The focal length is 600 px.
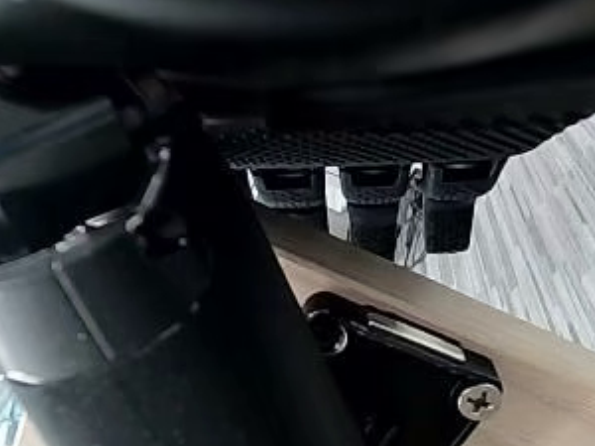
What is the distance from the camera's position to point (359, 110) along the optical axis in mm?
66

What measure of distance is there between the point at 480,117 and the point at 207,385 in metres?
0.04

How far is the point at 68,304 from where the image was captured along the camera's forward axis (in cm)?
5.5

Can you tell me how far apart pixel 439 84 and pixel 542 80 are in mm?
11

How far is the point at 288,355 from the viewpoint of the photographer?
6.6 centimetres

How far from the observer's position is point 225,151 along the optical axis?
73 mm

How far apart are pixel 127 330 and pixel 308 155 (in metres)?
0.03

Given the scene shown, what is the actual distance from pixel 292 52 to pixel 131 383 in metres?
0.03

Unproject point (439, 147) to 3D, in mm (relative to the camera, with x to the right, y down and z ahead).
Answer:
(18, -9, 78)

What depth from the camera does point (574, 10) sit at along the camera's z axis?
5.7 cm

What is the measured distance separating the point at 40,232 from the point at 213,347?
0.067ft

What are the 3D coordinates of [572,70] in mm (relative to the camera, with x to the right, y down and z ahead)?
(27, -15, 63)

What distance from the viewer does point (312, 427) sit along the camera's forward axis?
66 mm

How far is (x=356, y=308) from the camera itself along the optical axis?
10.1cm

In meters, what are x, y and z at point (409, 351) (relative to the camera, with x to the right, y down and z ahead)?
(0.018, 0.021, 0.099)

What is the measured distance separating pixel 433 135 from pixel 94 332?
0.04m

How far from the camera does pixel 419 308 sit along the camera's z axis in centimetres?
10.2

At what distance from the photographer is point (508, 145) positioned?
0.263 feet
